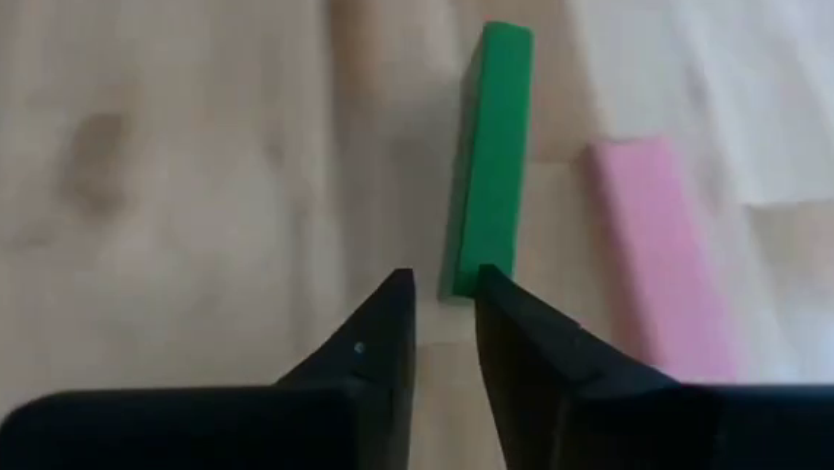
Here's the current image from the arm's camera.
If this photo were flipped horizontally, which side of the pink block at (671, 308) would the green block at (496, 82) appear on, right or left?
right
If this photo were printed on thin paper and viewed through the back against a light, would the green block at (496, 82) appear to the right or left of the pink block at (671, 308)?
right
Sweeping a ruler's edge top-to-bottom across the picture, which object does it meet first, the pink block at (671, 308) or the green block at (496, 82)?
the green block
